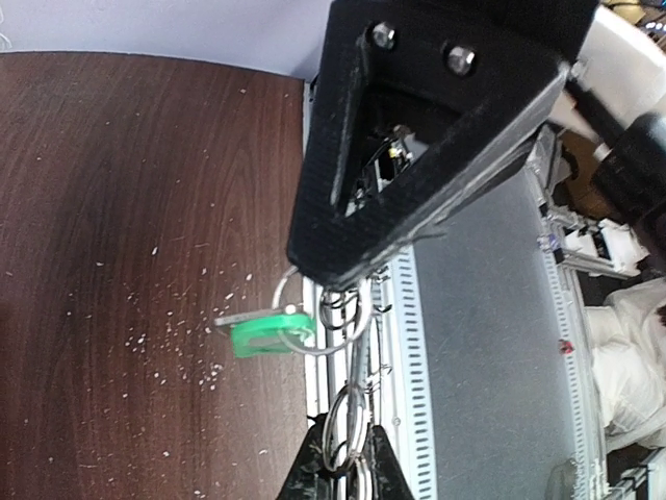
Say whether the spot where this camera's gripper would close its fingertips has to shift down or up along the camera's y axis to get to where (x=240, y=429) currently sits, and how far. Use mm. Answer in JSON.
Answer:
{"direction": "down", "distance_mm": 124}

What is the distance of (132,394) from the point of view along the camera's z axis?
0.296 m

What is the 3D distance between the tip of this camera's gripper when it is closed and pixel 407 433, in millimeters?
345

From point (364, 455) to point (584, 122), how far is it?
0.118 meters

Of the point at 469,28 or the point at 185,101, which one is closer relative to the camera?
the point at 469,28

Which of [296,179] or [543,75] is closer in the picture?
[543,75]

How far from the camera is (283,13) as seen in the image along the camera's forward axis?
481mm

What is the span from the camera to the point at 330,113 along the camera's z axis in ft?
0.262

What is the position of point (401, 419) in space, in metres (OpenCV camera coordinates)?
(0.071, 0.194, 0.394)

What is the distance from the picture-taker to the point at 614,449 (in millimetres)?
670

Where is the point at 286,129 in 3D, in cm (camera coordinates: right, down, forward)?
(-8.7, -20.1, 51.1)

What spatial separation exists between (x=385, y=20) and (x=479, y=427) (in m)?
0.495

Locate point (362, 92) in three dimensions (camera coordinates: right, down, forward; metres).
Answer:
(0.005, -0.045, 0.087)

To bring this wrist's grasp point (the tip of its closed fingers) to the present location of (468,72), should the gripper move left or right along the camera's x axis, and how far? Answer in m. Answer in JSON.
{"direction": "right", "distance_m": 0.029}

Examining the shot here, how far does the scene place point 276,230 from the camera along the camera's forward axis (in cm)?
43.6

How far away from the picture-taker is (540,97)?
6.5cm

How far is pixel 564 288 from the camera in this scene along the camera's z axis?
2.068 feet

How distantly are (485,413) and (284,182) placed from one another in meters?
0.433

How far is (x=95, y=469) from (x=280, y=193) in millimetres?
403

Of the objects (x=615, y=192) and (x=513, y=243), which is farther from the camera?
(x=513, y=243)

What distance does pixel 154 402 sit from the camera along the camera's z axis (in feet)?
0.993

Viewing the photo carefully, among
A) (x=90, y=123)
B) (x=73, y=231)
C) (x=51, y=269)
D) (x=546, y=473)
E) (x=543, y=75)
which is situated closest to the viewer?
(x=543, y=75)

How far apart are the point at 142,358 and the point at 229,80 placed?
448 mm

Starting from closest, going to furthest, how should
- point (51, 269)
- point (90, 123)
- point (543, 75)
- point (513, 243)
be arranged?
1. point (543, 75)
2. point (51, 269)
3. point (90, 123)
4. point (513, 243)

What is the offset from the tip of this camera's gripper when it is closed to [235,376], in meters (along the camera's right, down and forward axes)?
(-0.115, 0.071, 0.254)

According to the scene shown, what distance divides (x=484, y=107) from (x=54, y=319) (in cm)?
41.9

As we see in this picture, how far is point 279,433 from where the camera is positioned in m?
0.339
